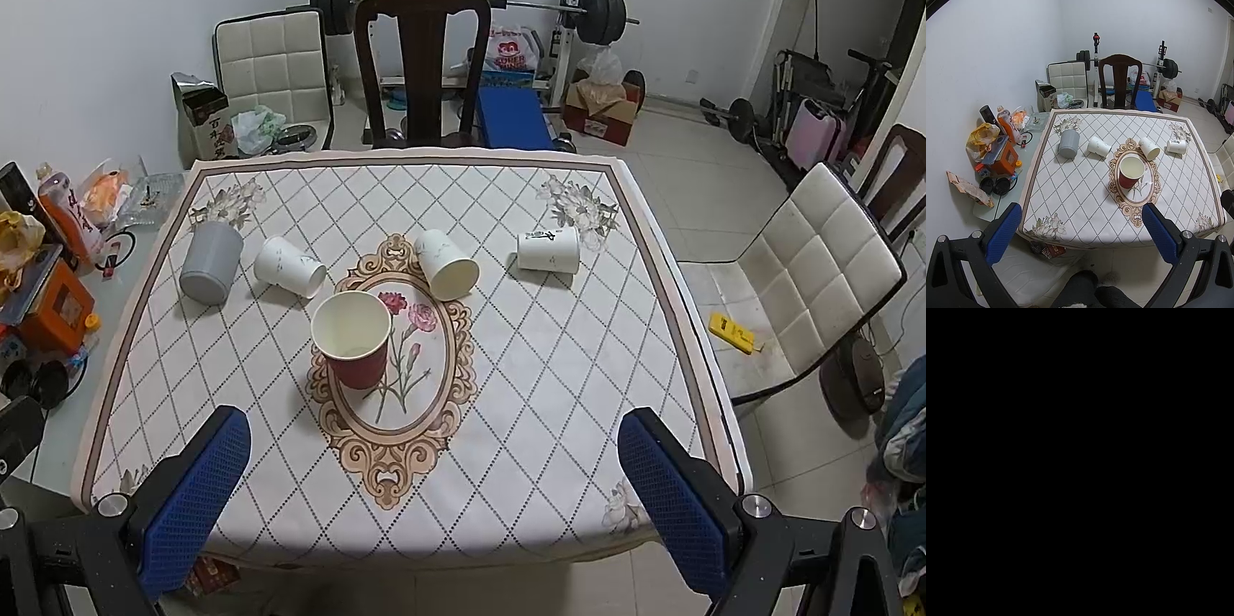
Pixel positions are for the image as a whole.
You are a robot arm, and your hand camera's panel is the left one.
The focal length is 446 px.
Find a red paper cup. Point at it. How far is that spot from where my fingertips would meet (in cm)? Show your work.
Where the fingertips would meet: pixel (435, 406), depth ≈ 12.9 cm
Red paper cup: pixel (353, 337), depth ≈ 47.2 cm
Ahead = object depth - fingertip depth = 47.2 - 12.9 = 34.3 cm
Right of the fingertips ≈ -8.5 cm
Down from the fingertips ≈ 2.1 cm
Straight-line distance = √(ahead² + right² + down²) = √(34.3² + (-8.5)² + 2.1²) = 35.4 cm
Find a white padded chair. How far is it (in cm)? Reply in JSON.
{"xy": [796, 268], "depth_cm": 86.2}
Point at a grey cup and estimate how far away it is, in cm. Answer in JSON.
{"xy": [211, 262], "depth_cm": 57.6}
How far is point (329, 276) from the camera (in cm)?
65.3
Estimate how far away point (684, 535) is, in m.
0.074
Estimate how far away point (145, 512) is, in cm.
6.8
